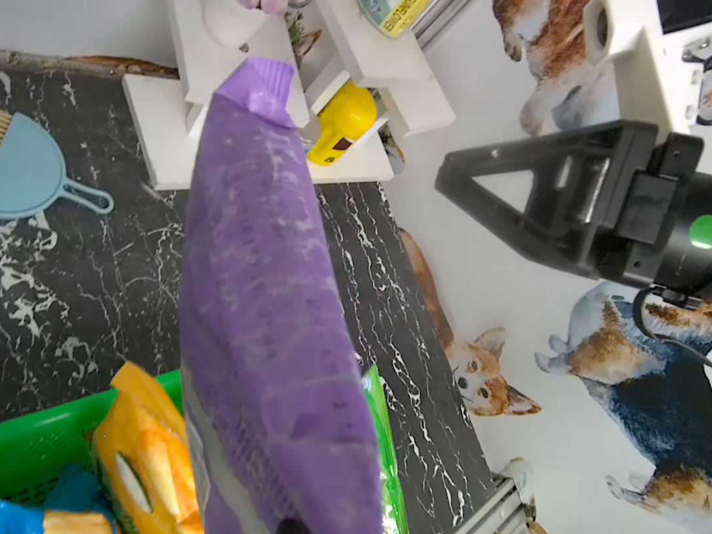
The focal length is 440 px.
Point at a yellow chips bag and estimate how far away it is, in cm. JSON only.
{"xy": [138, 437], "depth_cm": 25.6}
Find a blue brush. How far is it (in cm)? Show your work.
Pixel: (2, 166)
Edges: (8, 219), (49, 135)
Size in pixels = √((49 - 8)² + (219 - 135)²) = 93 px
True size ≈ 10.4 cm
Distance from the camera = focal length × true size / size in pixels = 440 × 10.4 / 93 = 49.2 cm
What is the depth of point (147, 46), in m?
0.60
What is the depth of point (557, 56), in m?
0.63
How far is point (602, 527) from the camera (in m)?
0.68
